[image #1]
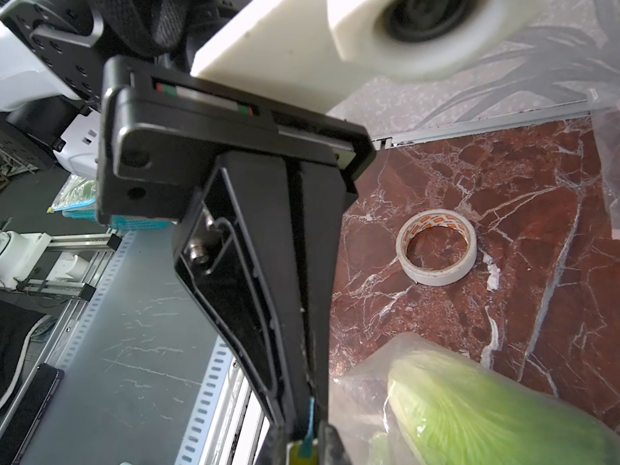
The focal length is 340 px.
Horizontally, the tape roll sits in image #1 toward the right.
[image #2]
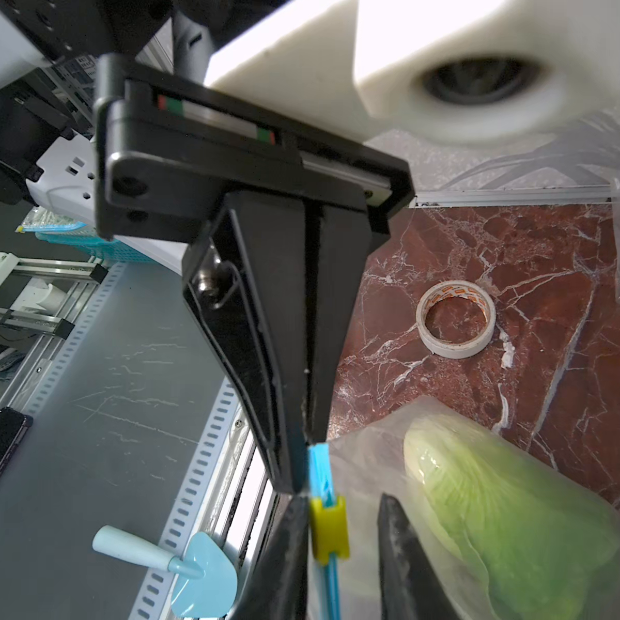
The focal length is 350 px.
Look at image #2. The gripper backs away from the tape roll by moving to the left.
